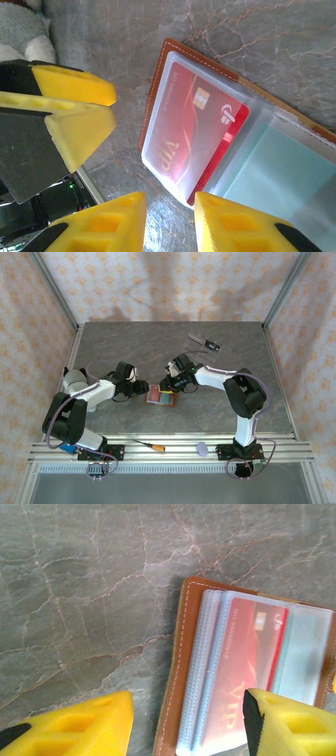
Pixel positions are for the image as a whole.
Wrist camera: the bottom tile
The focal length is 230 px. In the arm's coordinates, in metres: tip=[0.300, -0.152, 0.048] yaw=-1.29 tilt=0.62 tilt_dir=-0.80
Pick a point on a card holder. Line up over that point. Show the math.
Card holder: pixel (187, 633)
Where the gripper would land: (152, 670)
Gap right in the picture ≈ 0.015 m
Gap up in the picture ≈ 0.021 m
Picture right, in the arm's axes = (cos(yaw), sin(yaw)) = (cos(-1.29), sin(-1.29)) = (0.277, -0.961)
Picture up, in the arm's axes = (-sin(yaw), cos(yaw)) = (0.961, 0.277)
Move = gap right × picture right + gap up × picture up = 0.015 × (0.277, -0.961) + 0.021 × (0.961, 0.277) = (0.024, -0.009) m
Target = tip + move = (0.300, -0.152) + (0.024, -0.009) = (0.324, -0.161) m
Length of the move = √(0.024² + (-0.009)²) = 0.026 m
Lined up already (within 0.02 m)? 0.026 ≥ 0.02, so no
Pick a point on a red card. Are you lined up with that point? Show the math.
Red card: pixel (252, 656)
Where the gripper would land: (152, 670)
Gap right in the picture ≈ 0.056 m
Gap up in the picture ≈ 0.002 m
Picture right, in the arm's axes = (cos(yaw), sin(yaw)) = (cos(-1.29), sin(-1.29)) = (0.277, -0.961)
Picture up, in the arm's axes = (-sin(yaw), cos(yaw)) = (0.961, 0.277)
Move = gap right × picture right + gap up × picture up = 0.056 × (0.277, -0.961) + 0.002 × (0.961, 0.277) = (0.017, -0.053) m
Target = tip + move = (0.300, -0.152) + (0.017, -0.053) = (0.317, -0.205) m
Length of the move = √(0.017² + (-0.053)²) = 0.056 m
Lined up (within 0.02 m)? 0.056 ≥ 0.02, so no
